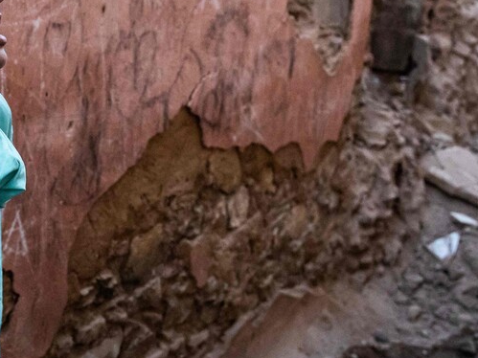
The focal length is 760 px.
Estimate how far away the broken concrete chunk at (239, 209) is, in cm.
347.1
